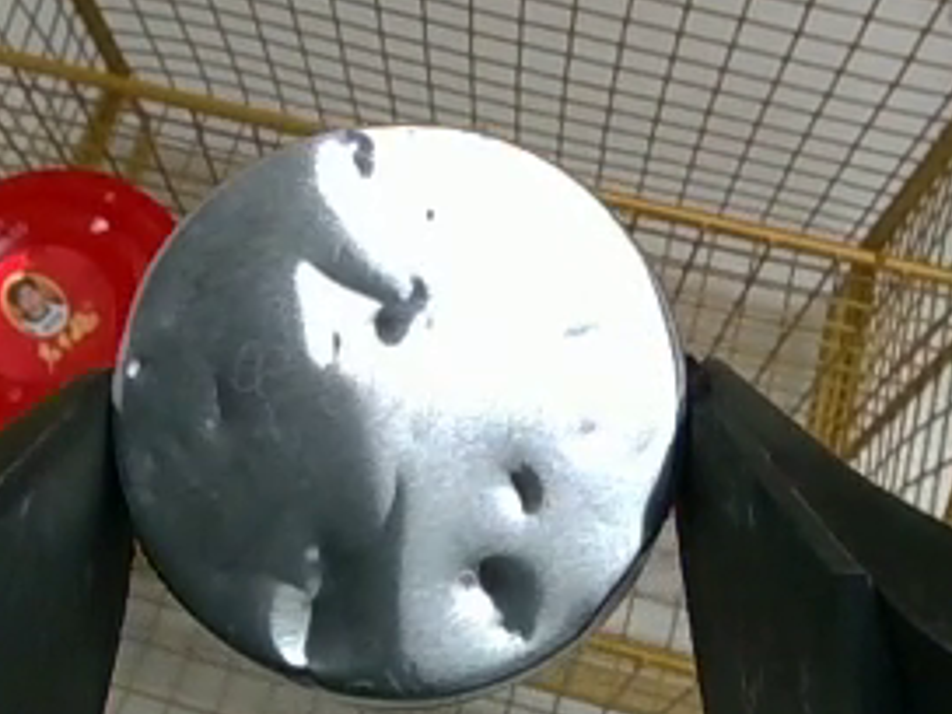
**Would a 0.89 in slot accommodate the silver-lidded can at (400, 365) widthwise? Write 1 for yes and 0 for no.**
0

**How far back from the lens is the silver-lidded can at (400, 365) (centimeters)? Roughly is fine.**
13 cm.

